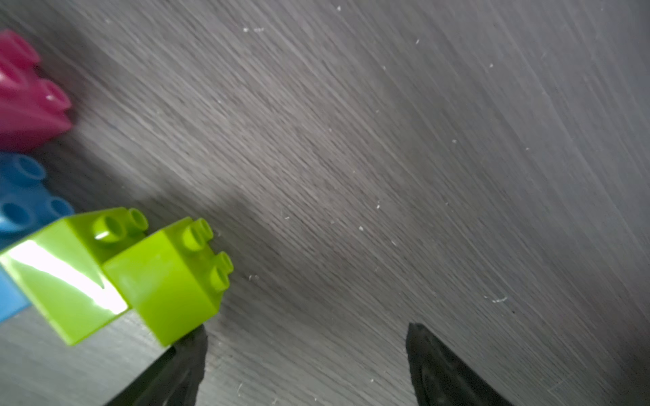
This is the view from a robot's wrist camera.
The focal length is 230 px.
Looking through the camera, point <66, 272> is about 6.6 centimeters away.
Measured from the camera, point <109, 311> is 6.9 centimeters away.
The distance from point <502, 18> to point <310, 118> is 12.5 centimeters.
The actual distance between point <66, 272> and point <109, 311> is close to 1.6 centimeters.
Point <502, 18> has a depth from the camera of 12.8 centimeters.
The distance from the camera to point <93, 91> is 8.9 centimeters.
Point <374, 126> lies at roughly 11.5 centimeters from the camera.
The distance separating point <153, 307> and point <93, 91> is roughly 8.2 centimeters.
